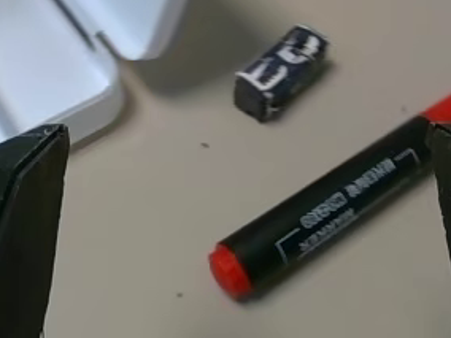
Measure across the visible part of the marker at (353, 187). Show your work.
Real size ≈ 1.7 cm
Edge pixels: (338, 165), (367, 208)
Size in the image = √((367 − 338)² + (208 − 165)²) = 52 px
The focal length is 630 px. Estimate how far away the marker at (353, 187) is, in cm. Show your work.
Depth = focal length × real size ÷ size in the image = 630 × 1.7 ÷ 52 = 20.6 cm
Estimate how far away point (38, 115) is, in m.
0.247
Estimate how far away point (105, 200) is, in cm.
22.5
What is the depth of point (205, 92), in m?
0.255
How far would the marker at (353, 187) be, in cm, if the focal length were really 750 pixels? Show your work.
Depth = focal length × real size ÷ size in the image = 750 × 1.7 ÷ 52 = 24.5 cm
